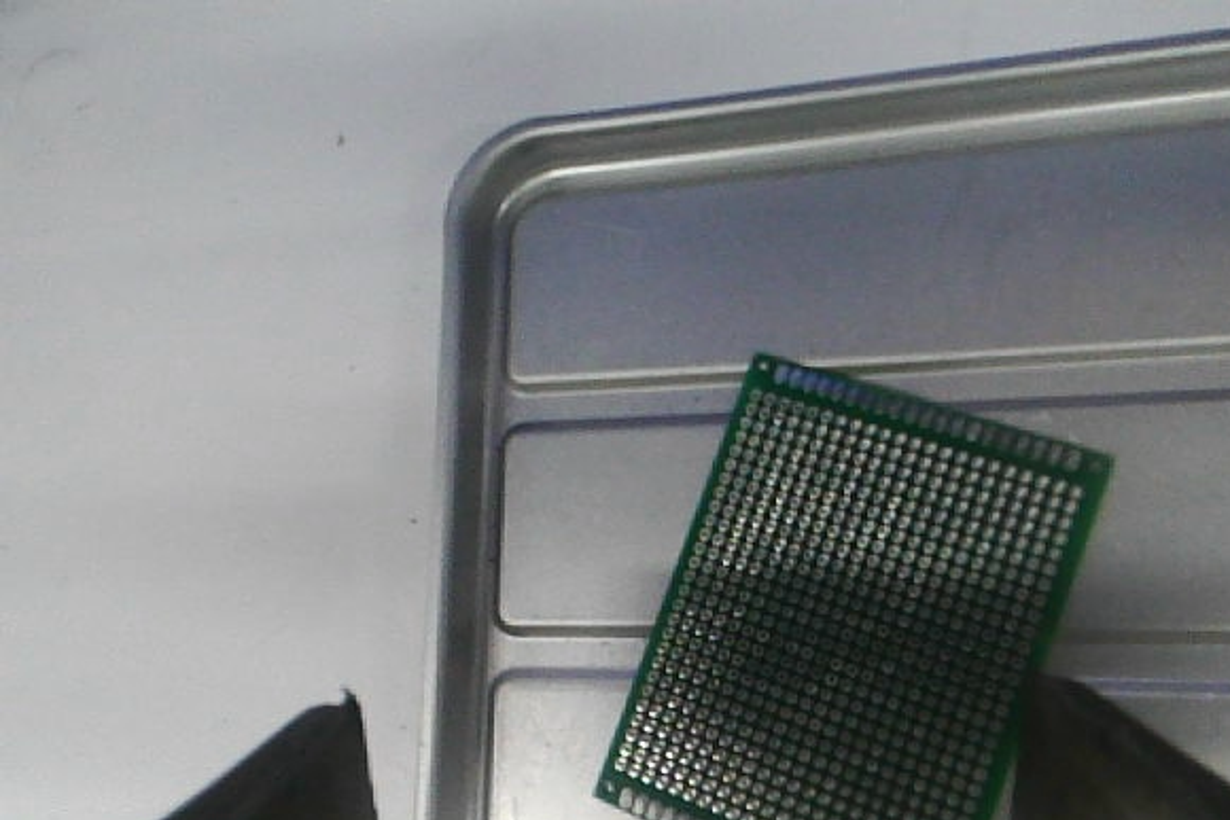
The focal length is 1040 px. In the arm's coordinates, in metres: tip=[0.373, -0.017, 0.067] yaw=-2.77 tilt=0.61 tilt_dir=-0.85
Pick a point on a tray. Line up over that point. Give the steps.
Tray: at (1091, 248)
Spot straight below the gripper: (778, 749)
Gap right in the image ≈ 0.056 m
Gap up in the image ≈ 0.080 m
Image right, in the arm's axes = (cos(yaw), sin(yaw)) = (cos(-2.77), sin(-2.77)) = (-0.932, -0.363)
Image up, in the arm's axes = (-sin(yaw), cos(yaw)) = (0.363, -0.932)
Move = gap right * image right + gap up * image up = 0.056 * (-0.932, -0.363) + 0.080 * (0.363, -0.932) = (-0.023, -0.095) m
New position = tip + move = (0.373, -0.017) + (-0.023, -0.095) = (0.350, -0.112) m
Length of the move = sqrt((-0.023)^2 + (-0.095)^2) = 0.098 m
Lined up before the move (within 0.02 m)? 0.098 >= 0.02, so no
